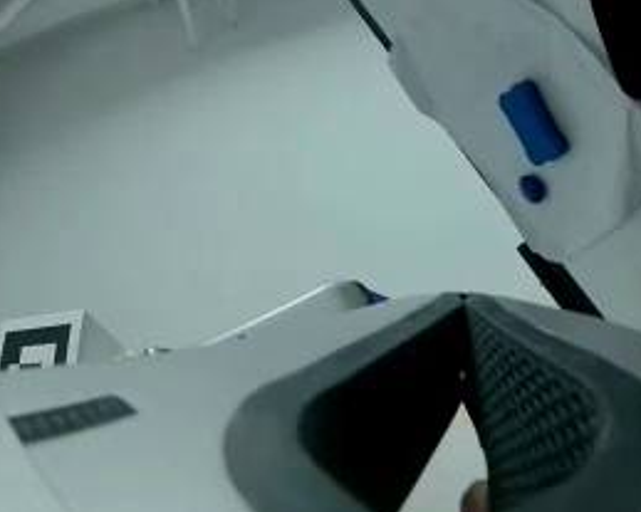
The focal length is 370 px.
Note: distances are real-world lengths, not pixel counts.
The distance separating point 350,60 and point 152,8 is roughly 1.34m.
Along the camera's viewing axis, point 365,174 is 1.77m out.
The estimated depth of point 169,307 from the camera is 1.76m.
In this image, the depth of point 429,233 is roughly 1.69m.
